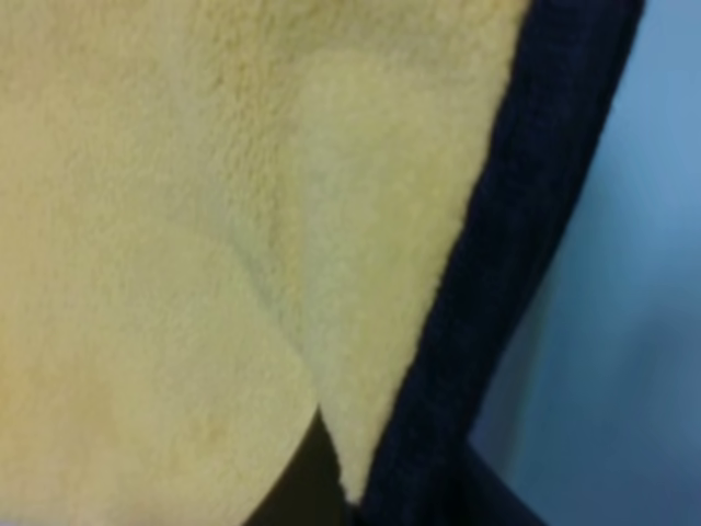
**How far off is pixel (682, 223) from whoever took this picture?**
I'd estimate 0.226 m.

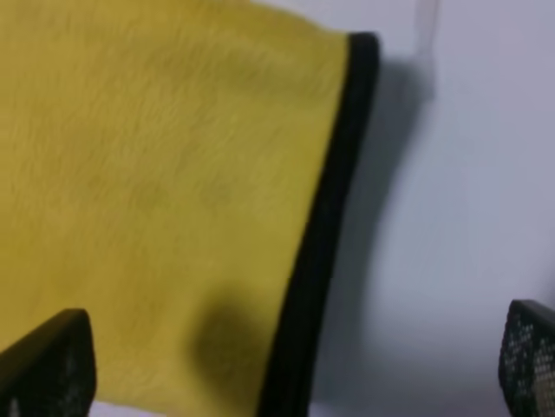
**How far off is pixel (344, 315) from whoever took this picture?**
I'd estimate 0.189 m.

